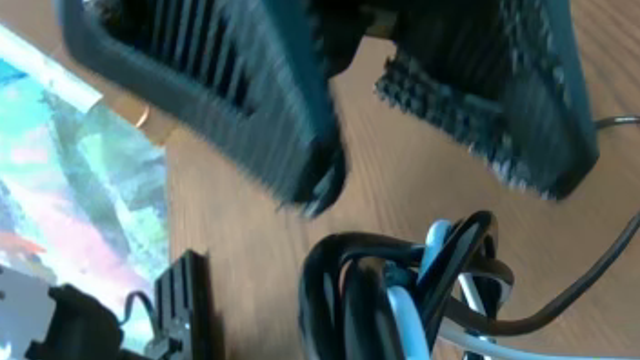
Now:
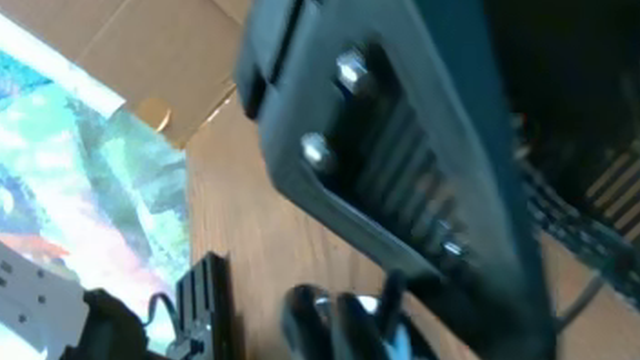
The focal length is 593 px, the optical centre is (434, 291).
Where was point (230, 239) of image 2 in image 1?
[209, 236]
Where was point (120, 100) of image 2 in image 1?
[97, 95]
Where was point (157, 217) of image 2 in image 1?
[135, 214]
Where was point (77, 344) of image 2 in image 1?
[43, 340]
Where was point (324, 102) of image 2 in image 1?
moved
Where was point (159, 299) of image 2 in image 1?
[136, 297]
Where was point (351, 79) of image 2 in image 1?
moved
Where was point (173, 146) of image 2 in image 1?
[152, 142]
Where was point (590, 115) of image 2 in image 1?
moved
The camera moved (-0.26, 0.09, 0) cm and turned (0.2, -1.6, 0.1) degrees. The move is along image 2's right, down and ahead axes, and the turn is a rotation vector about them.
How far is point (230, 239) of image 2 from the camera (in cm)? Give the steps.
In image 1: (209, 236)
Lens distortion: small
With the camera's turn undone = (209, 236) rotated by (-0.2, 1.6, -0.1) degrees = (228, 239)
Parallax in x = 228 - 230 = -2 px, too small to triangulate
Estimated depth ≈ 68.9 cm
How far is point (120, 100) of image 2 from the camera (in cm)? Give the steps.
In image 1: (97, 95)
Lens distortion: small
With the camera's turn undone = (97, 95) rotated by (-0.2, 1.6, -0.1) degrees = (119, 101)
Parallax in x = 119 - 120 = -1 px, too small to triangulate
Estimated depth ≈ 88.1 cm
